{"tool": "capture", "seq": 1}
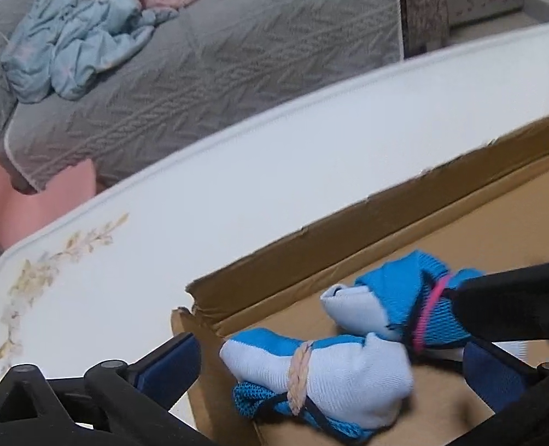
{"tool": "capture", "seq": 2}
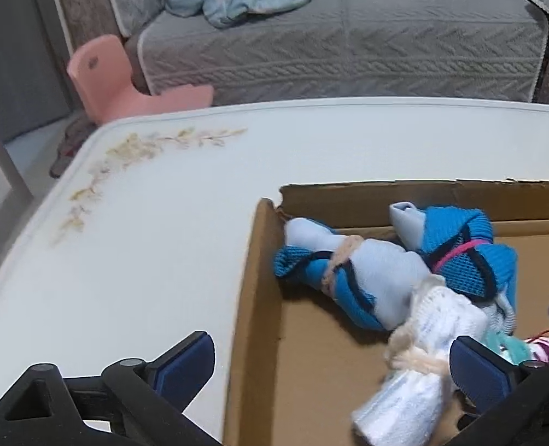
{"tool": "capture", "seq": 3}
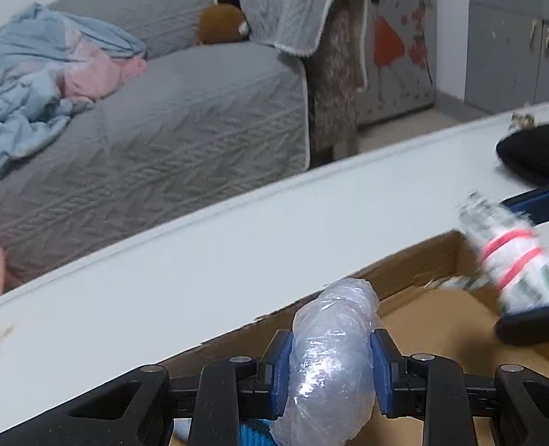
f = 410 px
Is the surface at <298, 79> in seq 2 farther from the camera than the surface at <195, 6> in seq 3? nope
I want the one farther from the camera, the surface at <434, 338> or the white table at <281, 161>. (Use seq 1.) white table at <281, 161>
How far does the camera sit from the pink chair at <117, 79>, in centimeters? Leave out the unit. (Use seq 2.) 104.8
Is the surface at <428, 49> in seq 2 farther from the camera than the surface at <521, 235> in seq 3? yep
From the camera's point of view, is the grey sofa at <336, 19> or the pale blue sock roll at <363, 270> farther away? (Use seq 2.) grey sofa
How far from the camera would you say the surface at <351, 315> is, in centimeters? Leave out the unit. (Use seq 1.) 19.8
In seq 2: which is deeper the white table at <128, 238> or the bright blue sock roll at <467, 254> white table
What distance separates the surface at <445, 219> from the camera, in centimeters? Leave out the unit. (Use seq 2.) 23.0
